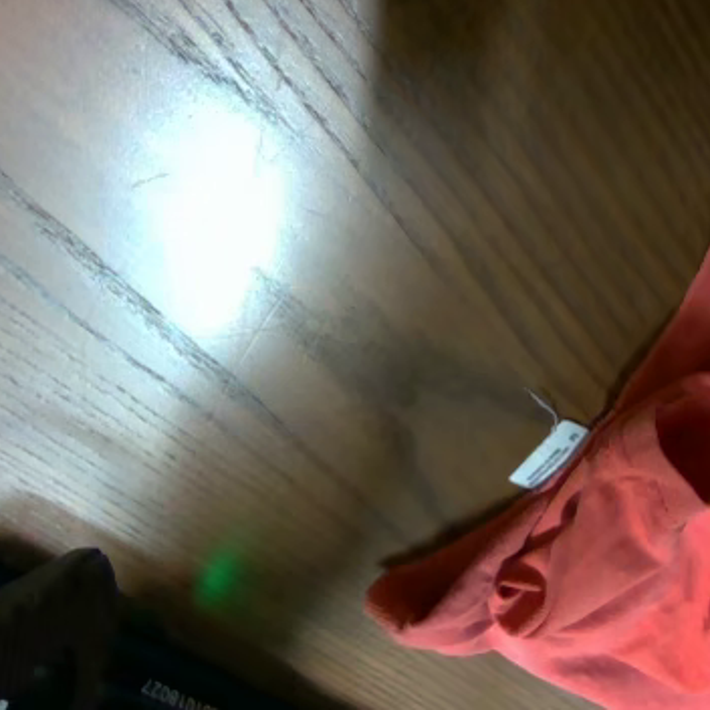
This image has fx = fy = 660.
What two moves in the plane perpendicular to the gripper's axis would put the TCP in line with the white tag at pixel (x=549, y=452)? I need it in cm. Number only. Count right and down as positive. (4.1, 5.3)
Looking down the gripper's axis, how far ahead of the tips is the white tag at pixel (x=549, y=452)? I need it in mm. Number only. 107
